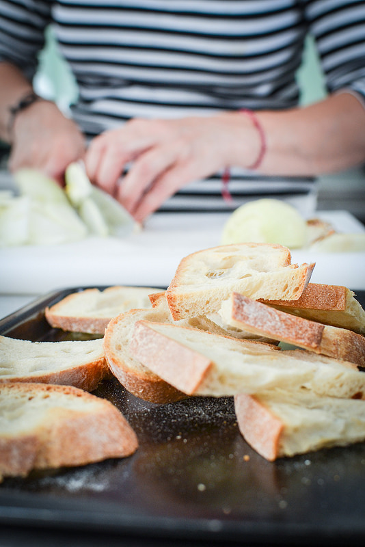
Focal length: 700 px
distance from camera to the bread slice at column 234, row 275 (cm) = 40.5
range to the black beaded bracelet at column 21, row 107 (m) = 0.698
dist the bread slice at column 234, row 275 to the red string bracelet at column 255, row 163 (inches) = 11.1
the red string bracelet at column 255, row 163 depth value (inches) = 26.2
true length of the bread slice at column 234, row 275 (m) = 0.085
